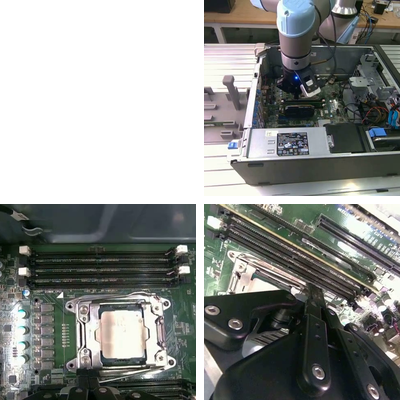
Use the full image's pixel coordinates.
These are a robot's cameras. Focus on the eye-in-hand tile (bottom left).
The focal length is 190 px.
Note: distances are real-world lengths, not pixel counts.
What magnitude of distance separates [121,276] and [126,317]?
0.135 ft

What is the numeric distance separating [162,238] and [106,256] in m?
0.06

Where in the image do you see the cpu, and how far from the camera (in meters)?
(123, 331), 0.180 meters

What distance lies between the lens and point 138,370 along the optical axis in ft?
0.60

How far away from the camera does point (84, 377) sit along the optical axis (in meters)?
0.14

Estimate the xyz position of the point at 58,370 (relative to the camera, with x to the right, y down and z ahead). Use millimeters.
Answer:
(-37, 64, 173)

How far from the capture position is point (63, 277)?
0.602 ft

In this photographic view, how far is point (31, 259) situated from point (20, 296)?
0.119ft

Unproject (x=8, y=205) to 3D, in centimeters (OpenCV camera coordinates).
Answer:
(-6.6, -7.2, 13.5)

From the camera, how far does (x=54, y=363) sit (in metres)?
0.17

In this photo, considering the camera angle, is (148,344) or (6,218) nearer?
(6,218)

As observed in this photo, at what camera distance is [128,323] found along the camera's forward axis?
0.597 feet

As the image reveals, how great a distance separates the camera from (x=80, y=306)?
7.17 inches

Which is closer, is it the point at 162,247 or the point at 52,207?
the point at 52,207

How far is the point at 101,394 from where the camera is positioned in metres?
0.11

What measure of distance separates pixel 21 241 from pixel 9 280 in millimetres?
40

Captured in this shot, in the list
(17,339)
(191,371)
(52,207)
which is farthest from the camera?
(191,371)

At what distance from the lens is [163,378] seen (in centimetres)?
18.7
